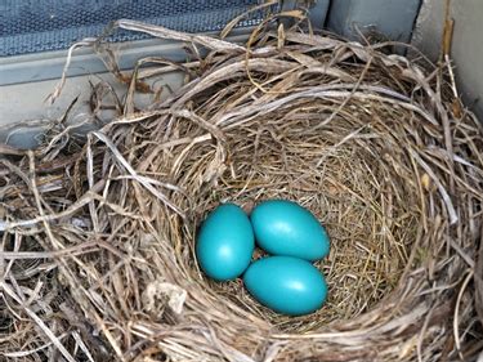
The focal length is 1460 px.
The physical width of the blue egg at (286, 285) comes out to 0.7 in.
By my estimate, the blue egg at (286, 285) is 19.3 in from the camera.
In the real world, the longest dimension of the blue egg at (286, 285) is about 1.1 in.
